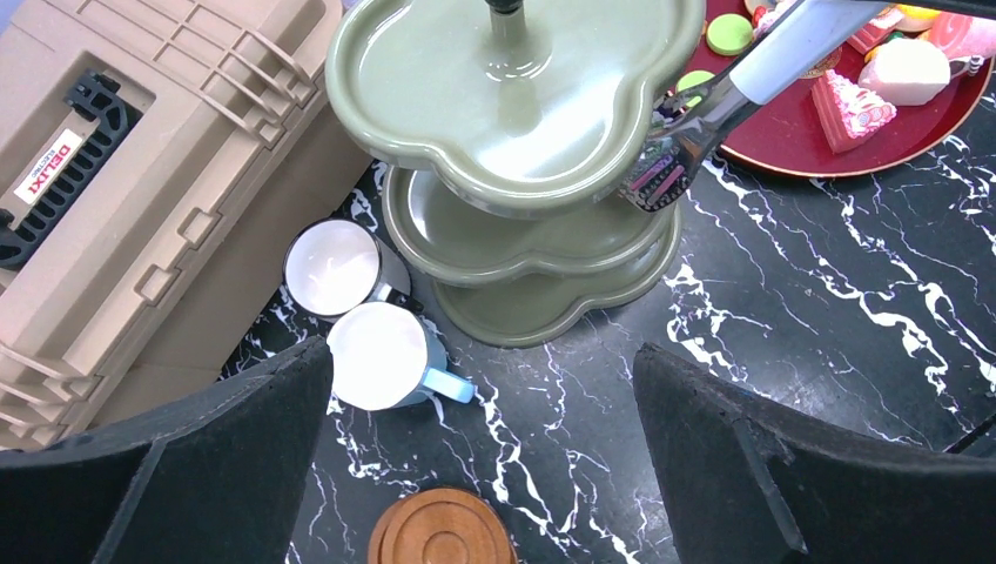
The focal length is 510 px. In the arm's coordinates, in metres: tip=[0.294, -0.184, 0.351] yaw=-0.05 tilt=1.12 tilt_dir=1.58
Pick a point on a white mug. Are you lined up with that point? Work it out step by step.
White mug: at (389, 353)
Going straight down, the gripper lands at: (530, 389)
Offset right in the image ≈ -0.102 m
Offset up in the image ≈ 0.024 m
Image right, in the arm's axes = (cos(yaw), sin(yaw)) = (cos(-0.05), sin(-0.05)) = (0.999, -0.050)
Image up, in the arm's axes = (-sin(yaw), cos(yaw)) = (0.050, 0.999)
Move = offset right × image right + offset up × image up = -0.102 × (0.999, -0.050) + 0.024 × (0.050, 0.999) = (-0.101, 0.029) m
New position = tip + move = (0.294, -0.184) + (-0.101, 0.029) = (0.193, -0.155) m
Length of the move = √((-0.101)² + 0.029²) = 0.105 m
Lined up (within 0.02 m)? 0.105 ≥ 0.02, so no
